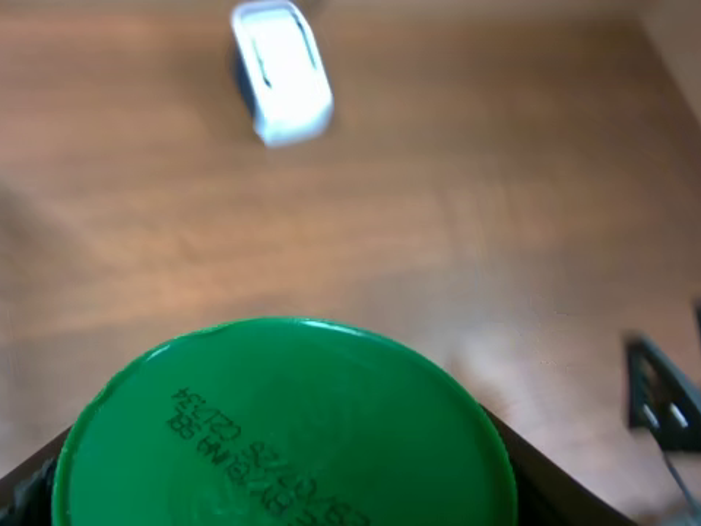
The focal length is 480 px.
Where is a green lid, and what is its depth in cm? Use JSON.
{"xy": [282, 422], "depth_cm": 7.5}
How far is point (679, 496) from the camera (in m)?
0.563
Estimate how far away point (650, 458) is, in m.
0.569
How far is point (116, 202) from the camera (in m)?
0.492
